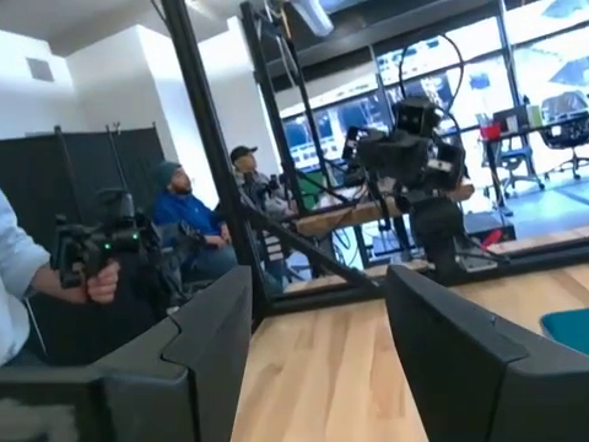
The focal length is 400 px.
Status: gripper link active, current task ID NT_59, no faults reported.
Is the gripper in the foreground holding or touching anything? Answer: No, its jaws are open with nothing between them.
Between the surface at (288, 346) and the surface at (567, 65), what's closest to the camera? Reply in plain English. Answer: Of the surface at (288, 346) and the surface at (567, 65), the lower depth value goes to the surface at (288, 346).
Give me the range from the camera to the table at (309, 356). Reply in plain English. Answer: The table at (309, 356) sits 0.61 m from the camera.
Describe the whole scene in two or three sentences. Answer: A wooden work surface sits in front of a black metal frame, with a black robot arm standing at the far side. On the left, people are near dark partitions, and one person's hand grips a black handheld device. Behind them is a bright room with large windows, desks and office chairs.
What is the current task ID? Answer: The task ID is NT_59.
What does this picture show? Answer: It shows a robot workspace with a wooden tabletop, a black robot arm and people sitting nearby in a bright room with big windows.
